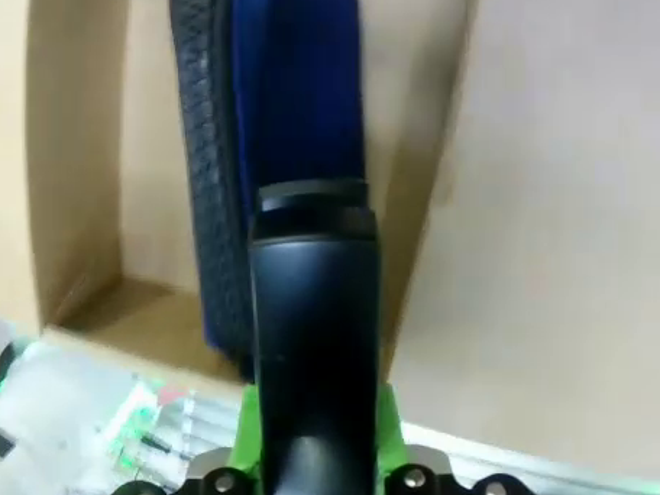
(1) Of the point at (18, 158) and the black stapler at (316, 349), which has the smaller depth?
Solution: The black stapler at (316, 349).
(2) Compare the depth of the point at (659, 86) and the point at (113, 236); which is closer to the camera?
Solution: The point at (659, 86).
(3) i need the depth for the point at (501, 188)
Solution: 26.4 centimeters.
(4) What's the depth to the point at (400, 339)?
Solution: 30.4 centimeters.
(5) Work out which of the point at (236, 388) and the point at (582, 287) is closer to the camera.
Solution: The point at (236, 388).
